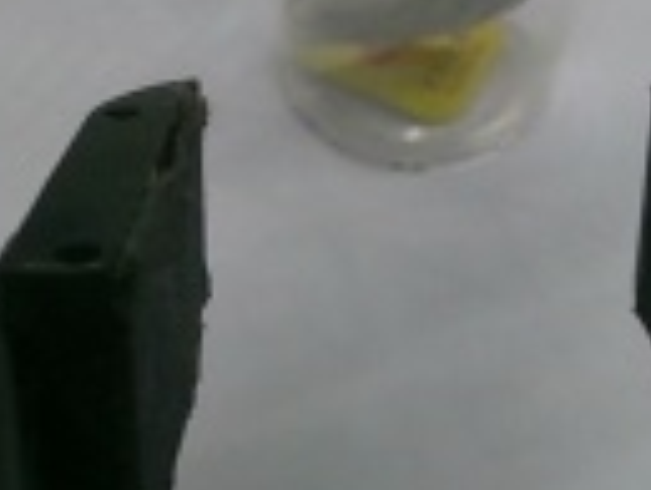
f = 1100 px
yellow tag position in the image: (406, 68)
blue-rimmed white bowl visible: False.
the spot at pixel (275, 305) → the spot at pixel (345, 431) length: 2.3 centimetres.
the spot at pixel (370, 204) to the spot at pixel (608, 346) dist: 4.4 centimetres.
